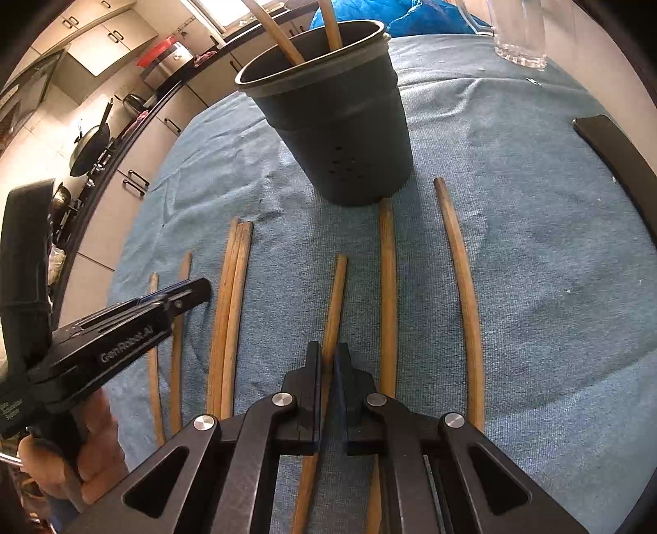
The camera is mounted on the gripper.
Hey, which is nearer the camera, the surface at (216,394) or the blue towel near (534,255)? Closer: the blue towel near (534,255)
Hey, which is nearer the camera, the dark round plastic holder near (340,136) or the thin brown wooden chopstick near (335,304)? Closer: the dark round plastic holder
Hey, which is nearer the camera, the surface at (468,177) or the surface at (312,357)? Closer: the surface at (312,357)
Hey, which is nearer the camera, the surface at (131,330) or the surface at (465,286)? Closer: the surface at (131,330)
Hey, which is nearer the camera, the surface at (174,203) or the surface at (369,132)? Closer: the surface at (369,132)
